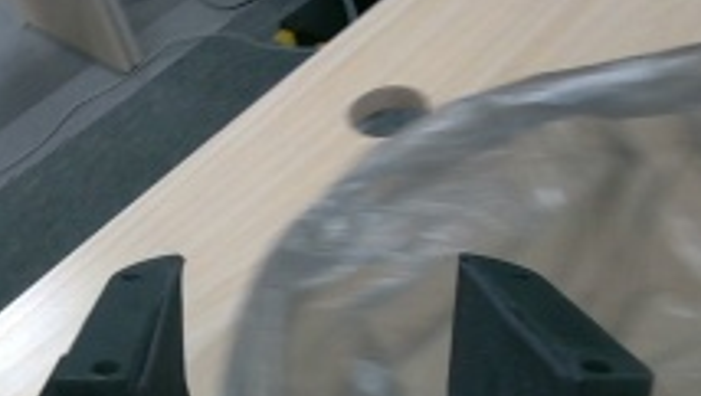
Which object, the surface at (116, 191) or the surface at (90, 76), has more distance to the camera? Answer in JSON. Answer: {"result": "surface at (90, 76)"}
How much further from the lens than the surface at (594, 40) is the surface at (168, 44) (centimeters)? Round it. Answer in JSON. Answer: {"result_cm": 134}
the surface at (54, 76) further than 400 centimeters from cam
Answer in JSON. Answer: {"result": false}
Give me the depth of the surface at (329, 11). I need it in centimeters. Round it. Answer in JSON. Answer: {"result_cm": 176}
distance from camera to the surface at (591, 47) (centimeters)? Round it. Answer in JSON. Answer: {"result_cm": 47}
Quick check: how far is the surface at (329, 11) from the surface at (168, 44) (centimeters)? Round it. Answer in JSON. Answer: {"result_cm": 42}
